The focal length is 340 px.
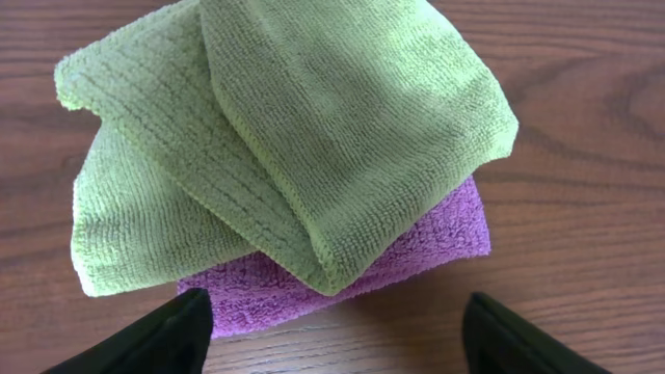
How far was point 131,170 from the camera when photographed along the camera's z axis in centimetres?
13.4

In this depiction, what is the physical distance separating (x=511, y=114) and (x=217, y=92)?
0.12 meters

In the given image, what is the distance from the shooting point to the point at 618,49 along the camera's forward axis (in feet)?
0.75

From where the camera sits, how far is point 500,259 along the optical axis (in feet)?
0.64

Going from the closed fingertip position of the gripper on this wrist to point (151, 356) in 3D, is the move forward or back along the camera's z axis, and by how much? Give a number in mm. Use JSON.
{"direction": "back", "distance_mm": 28}

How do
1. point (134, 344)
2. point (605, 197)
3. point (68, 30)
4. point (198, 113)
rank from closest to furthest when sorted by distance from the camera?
point (134, 344)
point (198, 113)
point (68, 30)
point (605, 197)

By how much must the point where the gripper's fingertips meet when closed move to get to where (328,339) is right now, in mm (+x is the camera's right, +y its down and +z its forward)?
(-2, 46, 82)

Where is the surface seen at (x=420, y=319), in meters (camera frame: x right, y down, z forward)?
(0.047, 0.072, 0.184)

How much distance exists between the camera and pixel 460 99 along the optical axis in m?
0.14

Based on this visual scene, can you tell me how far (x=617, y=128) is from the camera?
218mm

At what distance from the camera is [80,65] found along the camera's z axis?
12.6cm

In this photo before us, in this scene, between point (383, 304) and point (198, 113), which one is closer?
point (198, 113)

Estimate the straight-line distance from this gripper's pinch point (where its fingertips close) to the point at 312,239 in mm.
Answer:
33

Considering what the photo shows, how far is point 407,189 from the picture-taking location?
130 mm

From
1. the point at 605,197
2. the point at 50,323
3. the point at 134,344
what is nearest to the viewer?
the point at 134,344

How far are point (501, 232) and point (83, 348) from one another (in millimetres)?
230

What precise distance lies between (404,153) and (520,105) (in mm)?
125

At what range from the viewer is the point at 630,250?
20.5cm

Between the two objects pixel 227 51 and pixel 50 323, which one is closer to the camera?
pixel 227 51

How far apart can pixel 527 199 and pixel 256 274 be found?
0.16 meters

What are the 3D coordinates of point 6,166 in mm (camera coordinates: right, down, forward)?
(-171, -11, 174)

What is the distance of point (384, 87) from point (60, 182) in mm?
173

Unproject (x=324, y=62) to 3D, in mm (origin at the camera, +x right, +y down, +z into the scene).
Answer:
(-4, -52, 140)

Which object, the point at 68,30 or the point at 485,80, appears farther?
the point at 68,30

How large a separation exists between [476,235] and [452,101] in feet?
0.23

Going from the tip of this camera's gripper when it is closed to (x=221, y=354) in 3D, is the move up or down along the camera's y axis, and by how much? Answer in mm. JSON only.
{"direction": "down", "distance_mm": 51}

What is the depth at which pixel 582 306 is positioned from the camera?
196 mm
